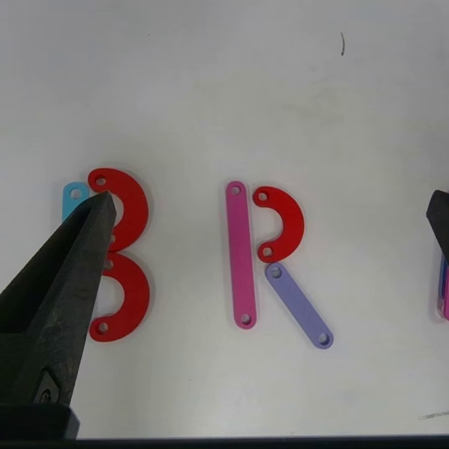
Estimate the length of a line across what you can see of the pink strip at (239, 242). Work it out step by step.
Actual span ≈ 13.0 cm
Edges: (236, 181), (245, 329)
Span in pixels = √((245 - 236)² + (329 - 181)²) = 148 px
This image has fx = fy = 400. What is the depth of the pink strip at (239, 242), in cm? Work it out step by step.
Depth = focal length × actual span / span in pixels = 400 × 13.0 / 148 = 35.1 cm
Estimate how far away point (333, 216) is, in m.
0.378
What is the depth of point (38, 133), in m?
0.349
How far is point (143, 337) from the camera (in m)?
0.330
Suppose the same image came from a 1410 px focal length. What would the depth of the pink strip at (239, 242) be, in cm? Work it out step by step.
Depth = focal length × actual span / span in pixels = 1410 × 13.0 / 148 = 123.9 cm
